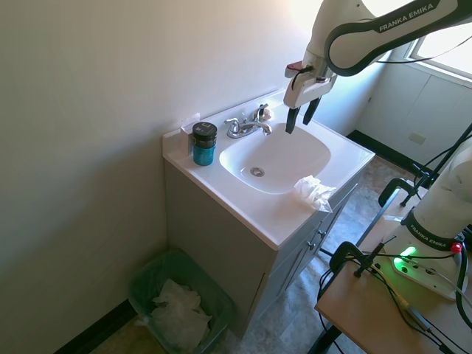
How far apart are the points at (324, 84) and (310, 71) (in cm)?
9.3
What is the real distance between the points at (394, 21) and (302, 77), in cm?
22.7
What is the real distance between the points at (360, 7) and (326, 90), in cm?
23.1
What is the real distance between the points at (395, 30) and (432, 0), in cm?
6.3
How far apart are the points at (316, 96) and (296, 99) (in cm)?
10.0
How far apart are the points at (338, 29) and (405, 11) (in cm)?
11.6
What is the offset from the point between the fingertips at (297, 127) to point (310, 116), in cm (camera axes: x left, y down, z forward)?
-3.8, -3.1, 0.3
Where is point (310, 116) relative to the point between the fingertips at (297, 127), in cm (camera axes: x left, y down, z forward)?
-3.9, -3.3, 0.0
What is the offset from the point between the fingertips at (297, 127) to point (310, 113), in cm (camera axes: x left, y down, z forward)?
-3.7, -3.9, -0.1
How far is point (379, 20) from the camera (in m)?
0.530
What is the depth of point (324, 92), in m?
0.817
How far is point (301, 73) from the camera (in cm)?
69.2
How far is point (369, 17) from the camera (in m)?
0.620
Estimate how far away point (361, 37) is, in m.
0.550
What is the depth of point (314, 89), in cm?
76.3
